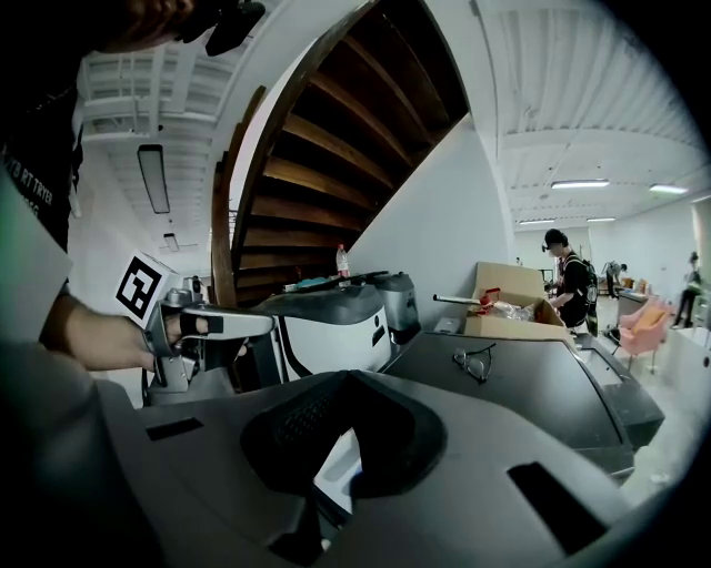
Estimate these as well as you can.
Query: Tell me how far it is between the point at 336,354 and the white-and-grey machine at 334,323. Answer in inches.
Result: About 4.5 inches
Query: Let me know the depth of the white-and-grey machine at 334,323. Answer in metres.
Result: About 0.574 metres
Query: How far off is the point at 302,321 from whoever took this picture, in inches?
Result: About 23.2 inches
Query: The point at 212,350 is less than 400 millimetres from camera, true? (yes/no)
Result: Yes
